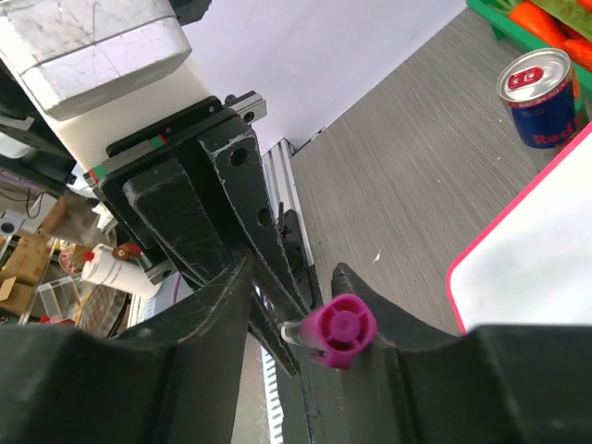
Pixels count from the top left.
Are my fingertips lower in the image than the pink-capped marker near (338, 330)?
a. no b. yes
a
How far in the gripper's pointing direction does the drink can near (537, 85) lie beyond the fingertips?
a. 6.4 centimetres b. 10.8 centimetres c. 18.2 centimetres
c
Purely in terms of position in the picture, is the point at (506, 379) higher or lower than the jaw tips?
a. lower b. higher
a
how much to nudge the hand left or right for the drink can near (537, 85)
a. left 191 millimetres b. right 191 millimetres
b
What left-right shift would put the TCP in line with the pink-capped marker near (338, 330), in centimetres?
Right 1.3 centimetres
